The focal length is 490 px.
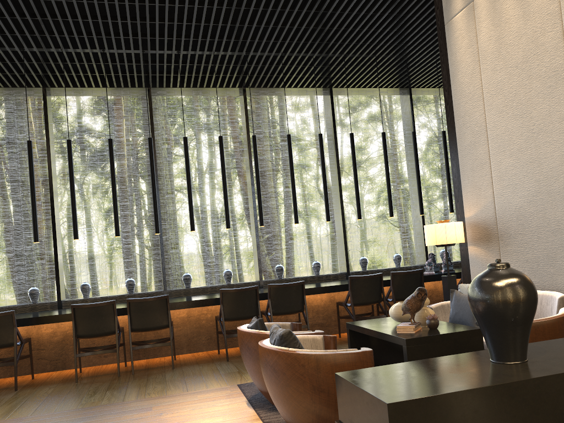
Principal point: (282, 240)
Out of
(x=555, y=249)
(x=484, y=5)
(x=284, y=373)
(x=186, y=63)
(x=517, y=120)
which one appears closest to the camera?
(x=284, y=373)

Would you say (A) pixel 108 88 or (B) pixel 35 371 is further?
(A) pixel 108 88

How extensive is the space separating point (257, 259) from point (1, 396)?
4033 mm

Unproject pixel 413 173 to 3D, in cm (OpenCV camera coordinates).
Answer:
(236, -119, 874)

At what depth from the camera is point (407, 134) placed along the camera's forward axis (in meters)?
8.68

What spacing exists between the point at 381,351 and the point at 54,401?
9.79 ft

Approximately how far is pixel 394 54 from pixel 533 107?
3.59m

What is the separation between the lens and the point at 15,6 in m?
5.09

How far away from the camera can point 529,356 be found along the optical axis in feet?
7.90

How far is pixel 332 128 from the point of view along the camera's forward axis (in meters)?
8.31

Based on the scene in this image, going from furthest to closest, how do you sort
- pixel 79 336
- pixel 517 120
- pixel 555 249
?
pixel 79 336 > pixel 517 120 > pixel 555 249

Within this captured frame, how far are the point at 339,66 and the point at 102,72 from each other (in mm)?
3481

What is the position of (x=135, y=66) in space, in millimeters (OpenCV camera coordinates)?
(-2181, -2595, 7272)

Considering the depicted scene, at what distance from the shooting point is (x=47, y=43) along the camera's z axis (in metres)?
6.34

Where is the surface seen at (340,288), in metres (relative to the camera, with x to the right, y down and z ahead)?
(0.78, 0.64, 6.50)

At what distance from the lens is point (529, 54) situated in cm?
400

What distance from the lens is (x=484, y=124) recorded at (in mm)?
4603

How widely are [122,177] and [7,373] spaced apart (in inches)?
593

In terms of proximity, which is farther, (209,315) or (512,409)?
(209,315)

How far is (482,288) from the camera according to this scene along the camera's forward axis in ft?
7.54

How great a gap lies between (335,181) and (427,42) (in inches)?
102

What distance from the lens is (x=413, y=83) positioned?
8.47 meters

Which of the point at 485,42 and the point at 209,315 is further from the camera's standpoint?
the point at 209,315
